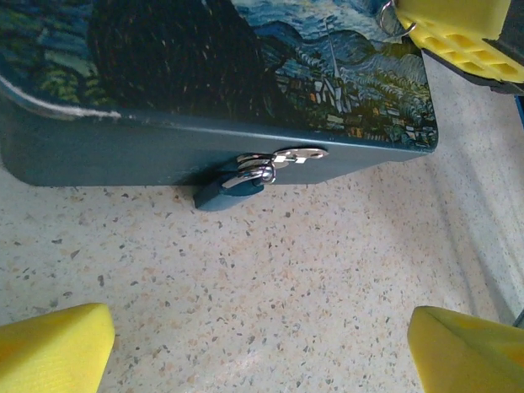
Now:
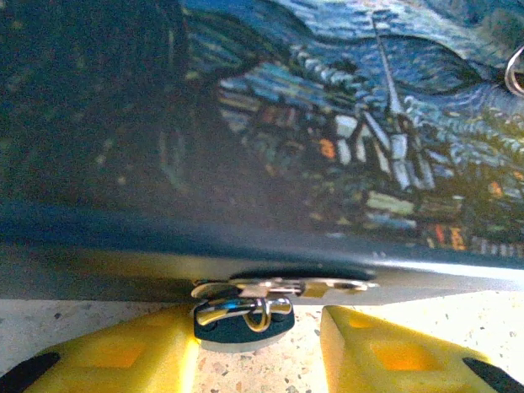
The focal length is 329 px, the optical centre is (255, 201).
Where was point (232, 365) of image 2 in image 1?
[189, 233]
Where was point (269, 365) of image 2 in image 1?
[211, 241]
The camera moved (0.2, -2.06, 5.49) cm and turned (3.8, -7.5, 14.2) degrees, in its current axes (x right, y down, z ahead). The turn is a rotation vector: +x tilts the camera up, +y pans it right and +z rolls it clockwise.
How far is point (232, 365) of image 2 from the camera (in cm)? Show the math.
In image 1: (189, 233)
Lens distortion: small
With the camera's turn undone = (189, 233) rotated by (-3.8, 7.5, -14.2) degrees = (244, 264)
Parallax in y = 264 - 365 = -101 px
Pixels from centre = 264 - 201 = 63 px
Depth = (focal length * move down - pixels from centre * move ahead) / parallax = (329 * (-2.06) - 63 * 5.49) / (-101) = (-677.74 - 345.87) / (-101) = -1023.61 / (-101) = 10.1 cm
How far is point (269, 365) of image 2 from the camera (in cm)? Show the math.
In image 1: (211, 241)
Lens distortion: small
With the camera's turn undone = (211, 241) rotated by (-3.8, 7.5, -14.2) degrees = (268, 267)
Parallax in y = 267 - 365 = -98 px
Pixels from centre = 267 - 201 = 66 px
Depth = (focal length * move down - pixels from centre * move ahead) / parallax = (329 * (-2.06) - 66 * 5.49) / (-98) = (-677.74 - 362.34) / (-98) = -1040.08 / (-98) = 10.6 cm
